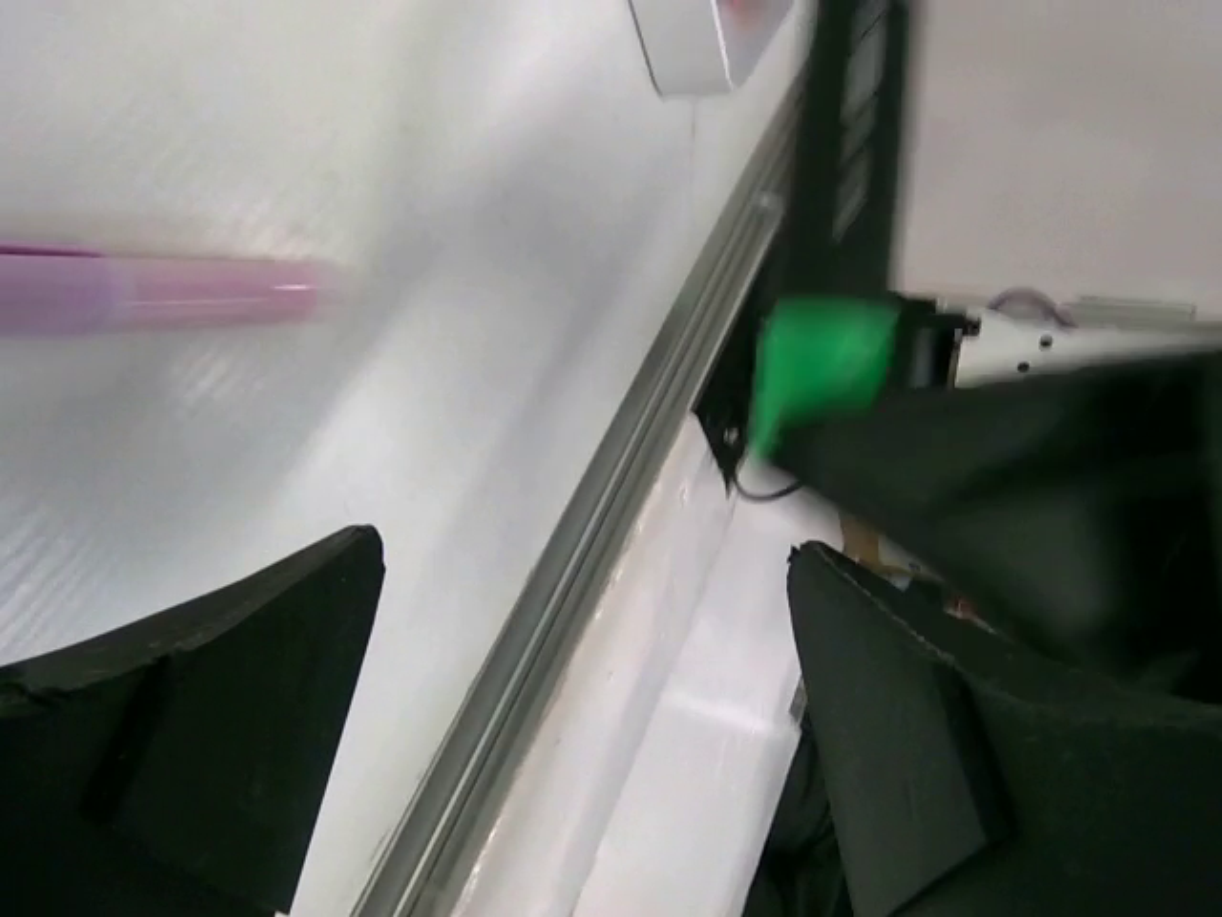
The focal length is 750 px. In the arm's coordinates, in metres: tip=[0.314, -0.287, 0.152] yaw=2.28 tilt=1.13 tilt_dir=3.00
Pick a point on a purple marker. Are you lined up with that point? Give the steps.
Purple marker: at (58, 291)
Spot straight below the gripper: (197, 458)
Offset right in the picture: about -0.036 m
Offset up in the picture: about 0.049 m
Picture right, in the arm's axes = (cos(yaw), sin(yaw)) = (cos(2.28), sin(2.28)) = (-0.651, 0.759)
Picture up, in the arm's axes = (-sin(yaw), cos(yaw)) = (-0.759, -0.651)
Move = offset right * picture right + offset up * picture up = -0.036 * (-0.651, 0.759) + 0.049 * (-0.759, -0.651) = (-0.014, -0.059) m
Goal = tip + move = (0.314, -0.287) + (-0.014, -0.059) = (0.300, -0.346) m
Length of the move = sqrt((-0.014)^2 + (-0.059)^2) = 0.061 m
Lined up (within 0.02 m)? 0.061 >= 0.02, so no
